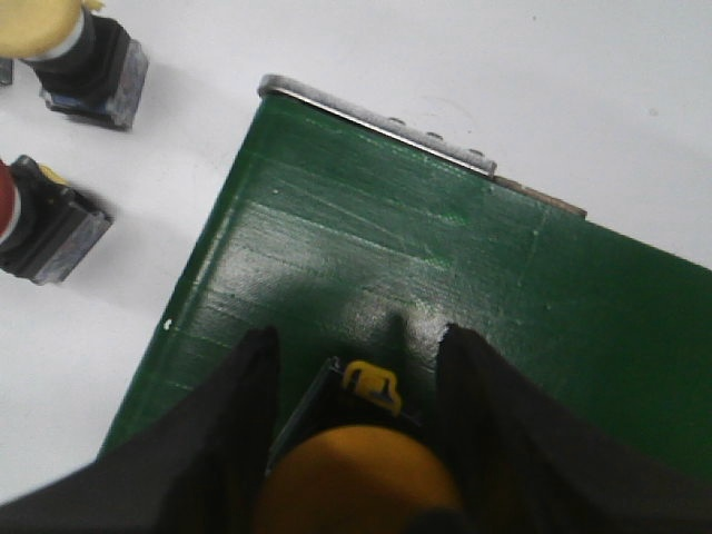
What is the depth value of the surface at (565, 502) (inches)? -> About 2.6 inches.
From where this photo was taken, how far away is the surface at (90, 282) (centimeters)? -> About 23.0 centimeters.
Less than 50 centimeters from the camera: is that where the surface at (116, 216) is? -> Yes.
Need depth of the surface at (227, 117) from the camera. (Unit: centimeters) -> About 24.2 centimeters.
